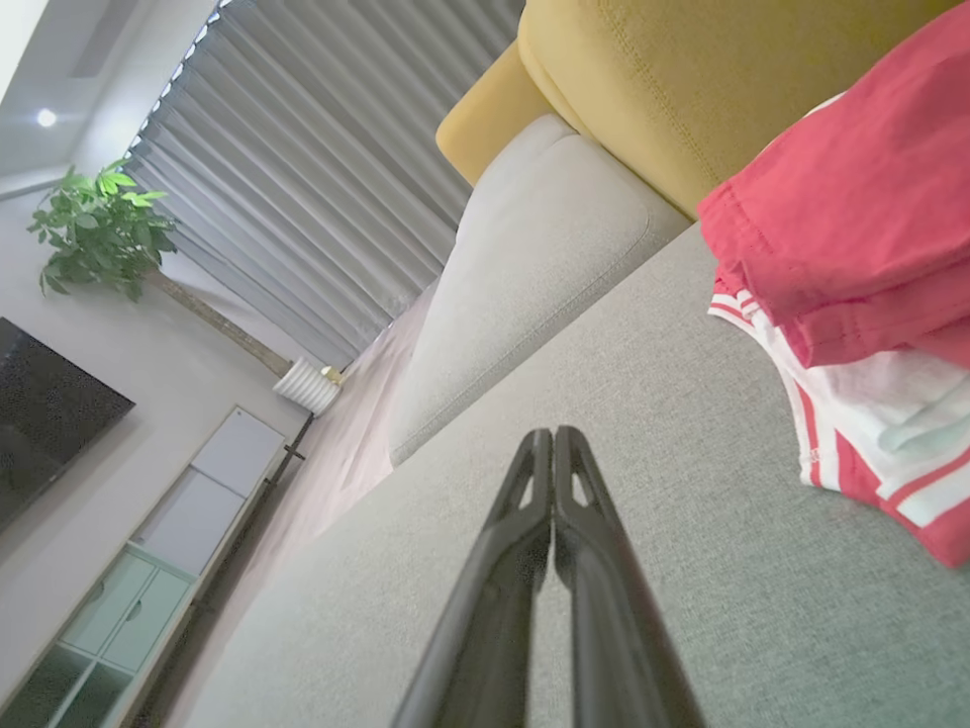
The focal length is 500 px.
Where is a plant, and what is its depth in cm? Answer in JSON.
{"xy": [103, 222], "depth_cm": 276.4}
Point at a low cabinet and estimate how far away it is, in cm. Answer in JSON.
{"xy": [155, 565], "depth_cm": 203.4}
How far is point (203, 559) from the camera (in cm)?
219.7
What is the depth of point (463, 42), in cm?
311.9
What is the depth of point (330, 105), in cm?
326.4
